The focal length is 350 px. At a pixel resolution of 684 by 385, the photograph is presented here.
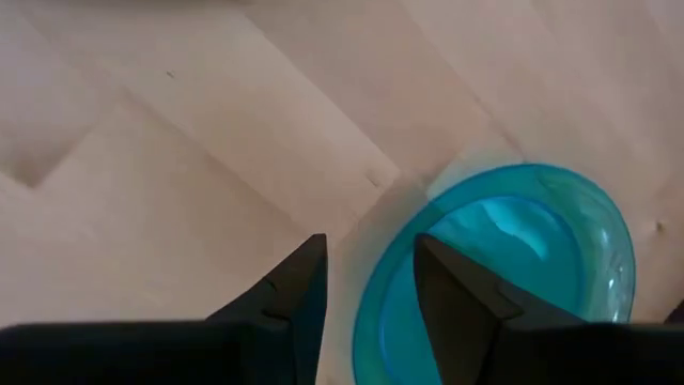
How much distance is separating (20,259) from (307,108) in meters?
0.12

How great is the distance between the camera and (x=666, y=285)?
206mm

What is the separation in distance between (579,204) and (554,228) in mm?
17

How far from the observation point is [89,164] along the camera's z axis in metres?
0.13

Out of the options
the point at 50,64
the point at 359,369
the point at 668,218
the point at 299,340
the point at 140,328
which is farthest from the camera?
the point at 668,218

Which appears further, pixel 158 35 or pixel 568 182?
pixel 568 182

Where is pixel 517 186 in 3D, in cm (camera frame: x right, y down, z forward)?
(8.5, -0.4, 16.7)

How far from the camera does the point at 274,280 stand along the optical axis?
70 mm

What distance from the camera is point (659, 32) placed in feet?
0.55

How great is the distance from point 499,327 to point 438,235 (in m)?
0.10

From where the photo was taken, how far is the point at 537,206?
172mm

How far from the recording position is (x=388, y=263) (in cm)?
16.0

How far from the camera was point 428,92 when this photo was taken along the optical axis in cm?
14.8

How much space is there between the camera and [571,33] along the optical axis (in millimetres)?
157

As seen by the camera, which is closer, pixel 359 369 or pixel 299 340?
pixel 299 340

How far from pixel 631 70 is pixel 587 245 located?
0.295 feet

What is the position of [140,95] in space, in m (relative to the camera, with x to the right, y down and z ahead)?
(-0.073, -0.036, 0.125)

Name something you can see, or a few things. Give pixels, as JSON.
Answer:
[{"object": "cyan plate", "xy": [502, 266]}]
